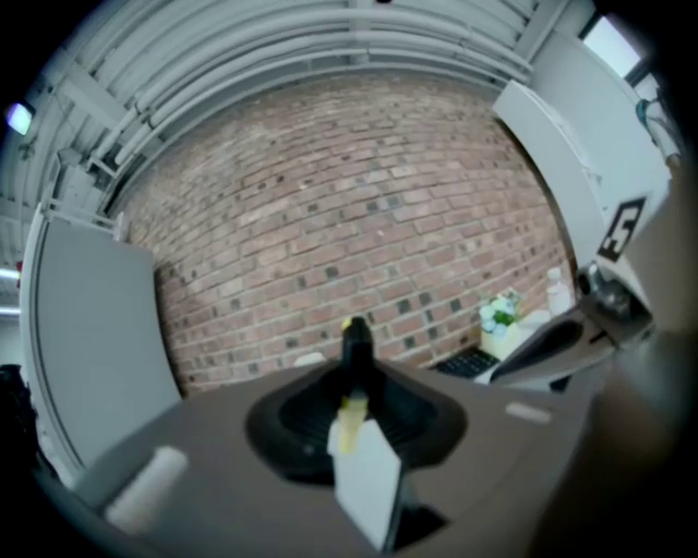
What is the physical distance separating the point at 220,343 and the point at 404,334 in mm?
638

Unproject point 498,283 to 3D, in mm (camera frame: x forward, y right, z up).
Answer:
(495, 560, -17)

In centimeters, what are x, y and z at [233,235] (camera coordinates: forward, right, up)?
(52.0, -42.6, 15.9)

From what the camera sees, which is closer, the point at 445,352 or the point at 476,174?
the point at 445,352

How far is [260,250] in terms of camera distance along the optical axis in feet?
1.688

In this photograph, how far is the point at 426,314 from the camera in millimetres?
488

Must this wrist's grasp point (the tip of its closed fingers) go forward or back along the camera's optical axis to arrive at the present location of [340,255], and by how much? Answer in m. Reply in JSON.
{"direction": "forward", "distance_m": 0.398}

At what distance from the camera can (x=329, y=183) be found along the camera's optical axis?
0.536 metres

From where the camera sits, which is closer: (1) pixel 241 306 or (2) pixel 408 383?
(2) pixel 408 383

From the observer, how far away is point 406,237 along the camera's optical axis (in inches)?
20.19

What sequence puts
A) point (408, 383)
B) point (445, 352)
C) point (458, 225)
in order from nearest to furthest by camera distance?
point (408, 383) < point (445, 352) < point (458, 225)

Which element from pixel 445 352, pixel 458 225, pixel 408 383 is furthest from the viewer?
pixel 458 225

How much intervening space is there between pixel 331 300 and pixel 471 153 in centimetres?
92.1

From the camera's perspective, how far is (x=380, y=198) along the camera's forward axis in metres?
0.528

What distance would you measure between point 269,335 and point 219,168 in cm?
78.1

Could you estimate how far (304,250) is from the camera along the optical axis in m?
0.510

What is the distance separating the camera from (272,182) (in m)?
0.540

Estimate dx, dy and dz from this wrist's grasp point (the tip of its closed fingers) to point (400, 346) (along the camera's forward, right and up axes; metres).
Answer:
(0.369, 0.149, -0.155)

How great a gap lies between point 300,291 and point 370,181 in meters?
0.452

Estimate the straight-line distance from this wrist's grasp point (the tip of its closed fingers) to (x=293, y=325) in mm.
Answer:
431

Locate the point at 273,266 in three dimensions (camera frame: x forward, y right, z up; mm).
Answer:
(508, -251, 42)

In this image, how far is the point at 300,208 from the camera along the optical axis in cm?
52.6

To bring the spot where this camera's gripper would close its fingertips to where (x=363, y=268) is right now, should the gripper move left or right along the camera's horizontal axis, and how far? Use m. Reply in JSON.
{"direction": "right", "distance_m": 0.034}

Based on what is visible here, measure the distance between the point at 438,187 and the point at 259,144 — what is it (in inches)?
31.36

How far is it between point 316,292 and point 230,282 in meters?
0.318

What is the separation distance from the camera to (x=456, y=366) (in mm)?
371
